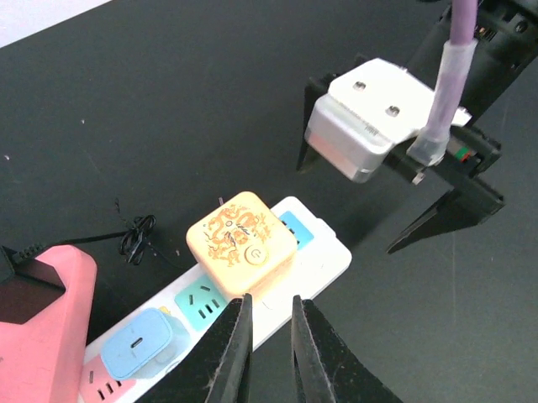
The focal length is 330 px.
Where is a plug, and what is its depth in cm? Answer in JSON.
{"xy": [241, 243], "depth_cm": 20.8}
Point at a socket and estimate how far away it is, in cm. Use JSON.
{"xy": [200, 301], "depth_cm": 25.1}
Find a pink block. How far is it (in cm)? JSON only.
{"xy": [42, 350], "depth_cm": 20.6}
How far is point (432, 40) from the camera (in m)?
0.187
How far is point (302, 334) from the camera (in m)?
0.077
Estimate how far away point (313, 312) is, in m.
0.083
